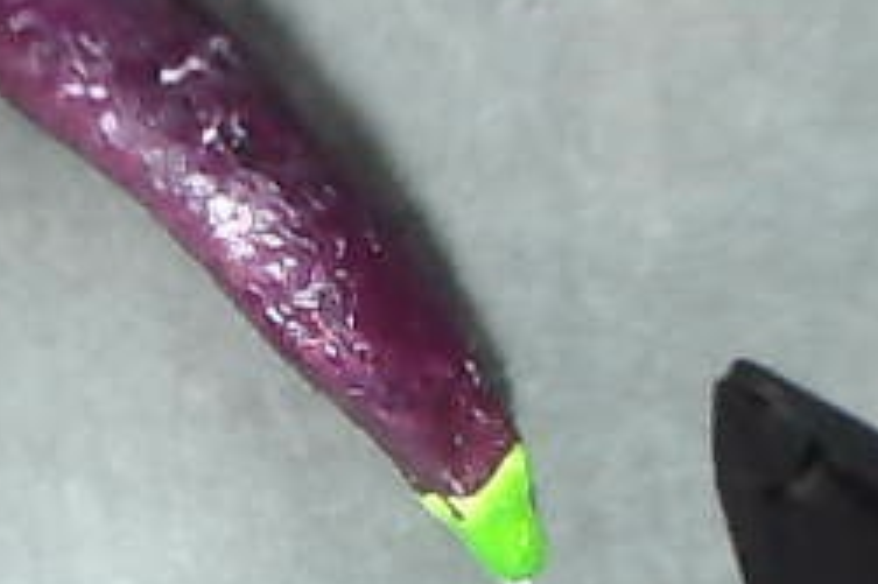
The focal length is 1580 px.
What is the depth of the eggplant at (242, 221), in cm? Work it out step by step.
Physical size ≈ 3.0 cm
Edge pixels: (200, 264), (319, 145)
Size in pixels = sqrt((319 - 200)^2 + (264 - 145)^2) = 168 px
Distance = focal length * physical size / size in pixels = 1580 * 3.0 / 168 = 28.2 cm
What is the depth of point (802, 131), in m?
0.319
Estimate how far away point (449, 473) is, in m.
0.288
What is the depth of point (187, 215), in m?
0.275
